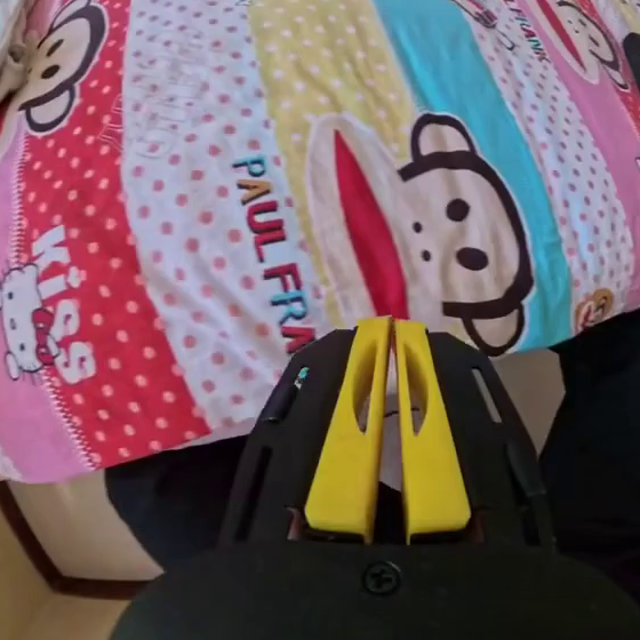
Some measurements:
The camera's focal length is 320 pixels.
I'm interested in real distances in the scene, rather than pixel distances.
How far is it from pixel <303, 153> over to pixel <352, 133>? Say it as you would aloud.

Forty millimetres

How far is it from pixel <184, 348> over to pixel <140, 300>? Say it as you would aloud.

Forty-three millimetres

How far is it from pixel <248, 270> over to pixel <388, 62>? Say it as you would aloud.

Two hundred three millimetres

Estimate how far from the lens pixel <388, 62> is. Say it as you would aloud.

Two hundred fourteen millimetres

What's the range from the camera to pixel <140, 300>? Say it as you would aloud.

One hundred ninety-eight millimetres

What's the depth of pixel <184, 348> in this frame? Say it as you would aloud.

Two hundred five millimetres

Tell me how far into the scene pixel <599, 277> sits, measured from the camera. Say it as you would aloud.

Two hundred twenty-five millimetres

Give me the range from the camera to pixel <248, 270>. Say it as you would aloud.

Two hundred five millimetres

